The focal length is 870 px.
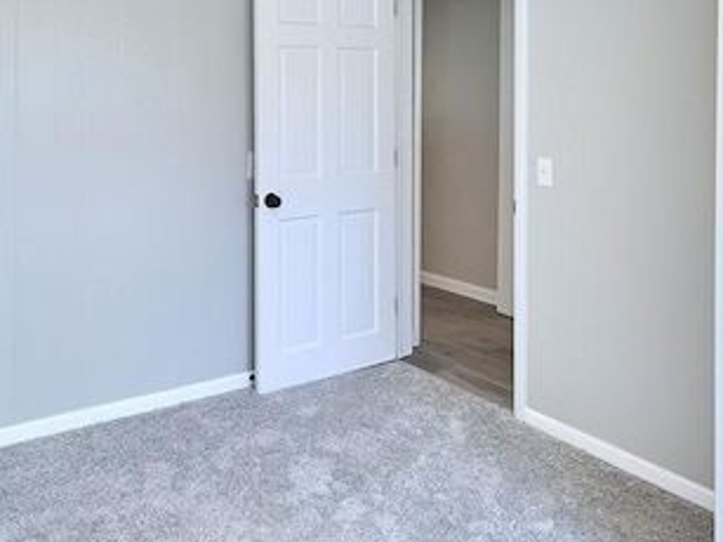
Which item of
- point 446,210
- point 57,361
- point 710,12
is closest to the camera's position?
point 710,12

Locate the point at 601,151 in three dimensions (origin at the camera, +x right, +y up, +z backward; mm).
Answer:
(921, 463, -3359)

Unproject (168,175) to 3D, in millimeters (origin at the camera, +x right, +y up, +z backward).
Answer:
(-855, 424, -3765)

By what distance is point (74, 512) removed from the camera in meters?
2.92

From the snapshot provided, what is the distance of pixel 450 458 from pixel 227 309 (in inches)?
50.5

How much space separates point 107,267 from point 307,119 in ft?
3.80

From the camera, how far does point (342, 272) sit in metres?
4.32

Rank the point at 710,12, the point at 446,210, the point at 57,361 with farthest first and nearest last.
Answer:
the point at 446,210 → the point at 57,361 → the point at 710,12

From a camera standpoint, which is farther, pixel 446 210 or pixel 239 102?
pixel 446 210

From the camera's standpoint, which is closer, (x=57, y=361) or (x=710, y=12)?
(x=710, y=12)

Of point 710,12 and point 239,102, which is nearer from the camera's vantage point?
point 710,12

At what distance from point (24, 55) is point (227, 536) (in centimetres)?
196

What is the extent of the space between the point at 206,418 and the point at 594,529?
1.68 meters

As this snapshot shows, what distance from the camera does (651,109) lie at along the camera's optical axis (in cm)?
315

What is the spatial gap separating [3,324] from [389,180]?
1.99m

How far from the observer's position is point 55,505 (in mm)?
2965

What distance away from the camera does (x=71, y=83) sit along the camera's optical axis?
3.42 m

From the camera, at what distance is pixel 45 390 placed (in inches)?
139

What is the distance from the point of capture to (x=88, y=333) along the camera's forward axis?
143 inches

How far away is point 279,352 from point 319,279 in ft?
1.32

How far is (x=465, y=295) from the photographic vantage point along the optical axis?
20.9ft

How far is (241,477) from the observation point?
3210 millimetres

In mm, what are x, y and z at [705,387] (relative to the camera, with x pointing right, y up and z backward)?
(1183, -395, -3104)
